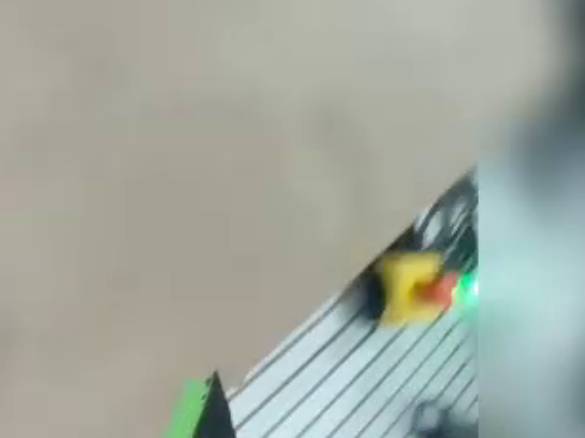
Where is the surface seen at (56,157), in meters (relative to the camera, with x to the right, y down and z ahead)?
(-0.156, -0.038, 0.436)

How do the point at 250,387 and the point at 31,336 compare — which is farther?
the point at 250,387

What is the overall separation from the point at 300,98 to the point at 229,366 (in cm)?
23.3

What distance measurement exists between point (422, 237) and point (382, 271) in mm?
105

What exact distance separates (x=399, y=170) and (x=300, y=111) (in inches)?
5.45

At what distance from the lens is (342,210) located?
2.011 ft

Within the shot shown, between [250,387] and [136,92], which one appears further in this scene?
[250,387]

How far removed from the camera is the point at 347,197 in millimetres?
619

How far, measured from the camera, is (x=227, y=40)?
536 mm

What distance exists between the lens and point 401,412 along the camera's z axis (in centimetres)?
85.2

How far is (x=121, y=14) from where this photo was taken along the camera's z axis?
0.471 m

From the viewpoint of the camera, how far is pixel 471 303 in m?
0.963

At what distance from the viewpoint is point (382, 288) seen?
0.845m

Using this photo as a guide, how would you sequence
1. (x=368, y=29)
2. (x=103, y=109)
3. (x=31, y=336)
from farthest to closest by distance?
(x=368, y=29) → (x=103, y=109) → (x=31, y=336)

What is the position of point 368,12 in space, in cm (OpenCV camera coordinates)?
(7.2, -20.2, 65.4)

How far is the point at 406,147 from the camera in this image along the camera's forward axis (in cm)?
68.1

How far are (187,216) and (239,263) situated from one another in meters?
0.058

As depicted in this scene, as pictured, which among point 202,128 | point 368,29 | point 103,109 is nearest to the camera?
point 103,109

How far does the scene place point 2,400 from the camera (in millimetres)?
397

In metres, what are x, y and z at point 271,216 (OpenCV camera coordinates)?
(-0.017, -0.002, 0.558)

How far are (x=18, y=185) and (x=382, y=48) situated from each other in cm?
39.1

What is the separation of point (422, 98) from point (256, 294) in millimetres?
298

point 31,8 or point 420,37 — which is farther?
point 420,37
